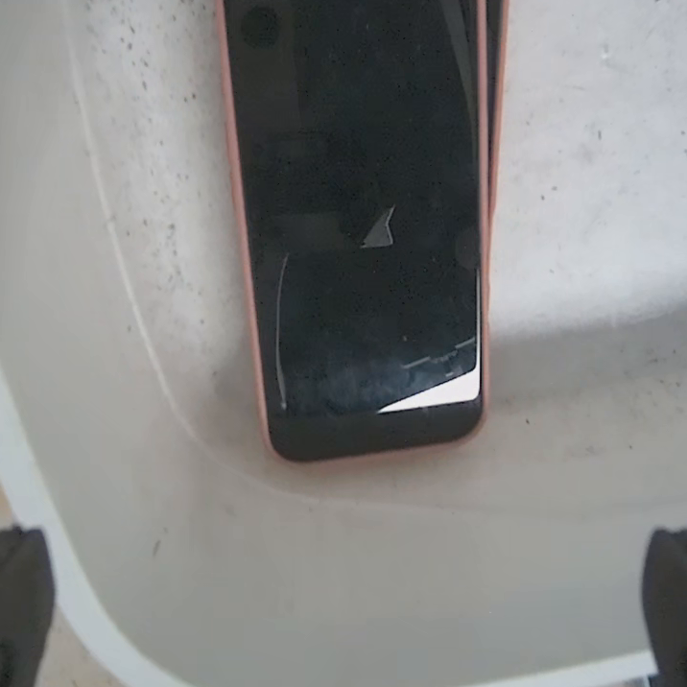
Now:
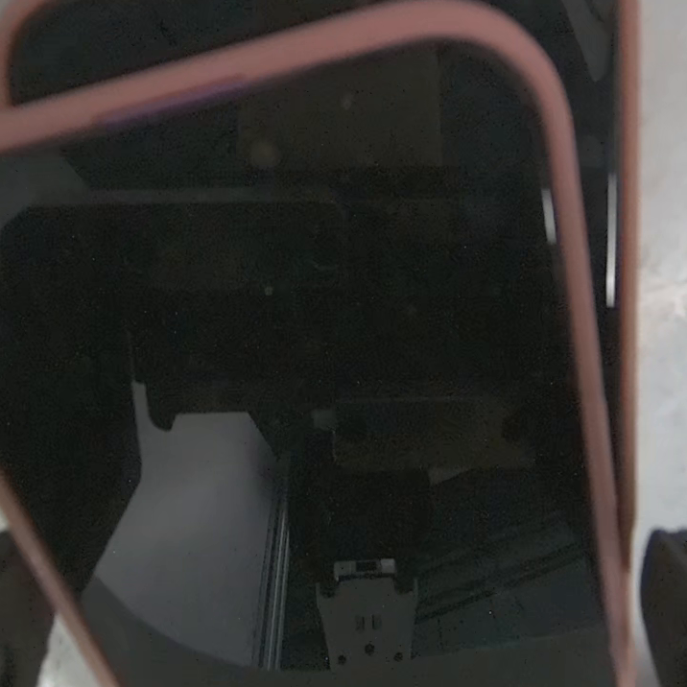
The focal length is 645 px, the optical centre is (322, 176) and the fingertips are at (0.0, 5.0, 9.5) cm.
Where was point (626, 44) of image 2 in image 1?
out of view
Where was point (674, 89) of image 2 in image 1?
[523, 10]
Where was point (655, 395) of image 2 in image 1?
[508, 162]
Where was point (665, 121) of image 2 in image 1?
[519, 24]
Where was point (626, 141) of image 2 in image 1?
[503, 25]
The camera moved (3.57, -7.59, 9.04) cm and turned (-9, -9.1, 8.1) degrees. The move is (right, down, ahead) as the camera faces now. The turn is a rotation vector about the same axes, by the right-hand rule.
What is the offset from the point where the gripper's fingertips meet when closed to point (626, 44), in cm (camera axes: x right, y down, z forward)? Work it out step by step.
In image 1: out of view, so can't triangulate
Depth by eye ≈ 7.8 cm
Right of the camera = (x − centre x) × depth ÷ focal length = (626 − 322) × 7.8 ÷ 645 = 3.7 cm
Down from the camera = (y − centre y) × depth ÷ focal length = (44 − 176) × 7.8 ÷ 645 = -1.6 cm
From the fingertips = (right, down, depth) − fingertips = (3.7, -1.6, 7.8) − (0.0, 5.0, 9.5) = (3.7, -6.6, -1.7) cm
Is that point where the fingertips would close? no
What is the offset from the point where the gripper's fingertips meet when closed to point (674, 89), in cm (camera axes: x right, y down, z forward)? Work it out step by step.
In image 1: (523, 10)
Lens distortion: small, but non-square pixels can throw off triangulation
Depth by eye ≈ 8.2 cm
Right of the camera = (x − centre x) × depth ÷ focal length = (674 − 322) × 8.2 ÷ 645 = 4.5 cm
Down from the camera = (y − centre y) × depth ÷ focal length = (89 − 176) × 8.2 ÷ 645 = -1.1 cm
From the fingertips = (right, down, depth) − fingertips = (4.5, -1.1, 8.2) − (0.0, 5.0, 9.5) = (4.5, -6.1, -1.3) cm
Is that point where the fingertips would close? no
